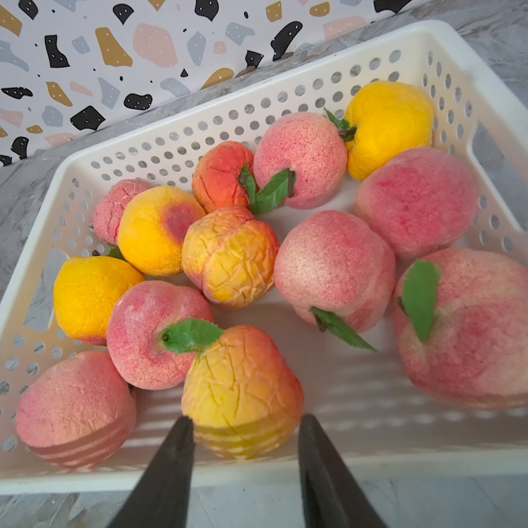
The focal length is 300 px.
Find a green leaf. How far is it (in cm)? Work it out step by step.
Position in the image: (420, 287)
Endpoints: (401, 298), (435, 303)
Size in pixels = sqrt((435 - 401)^2 + (303 - 298)^2) = 34 px
True size ≈ 1.5 cm
Depth = focal length * true size / size in pixels = 300 * 1.5 / 34 = 13.2 cm
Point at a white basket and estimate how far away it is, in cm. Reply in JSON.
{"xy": [379, 415], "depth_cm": 17.9}
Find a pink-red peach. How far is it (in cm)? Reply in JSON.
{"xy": [156, 305], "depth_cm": 18.6}
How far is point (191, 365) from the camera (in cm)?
19.2
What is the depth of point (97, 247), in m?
0.301
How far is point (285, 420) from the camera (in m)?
0.154
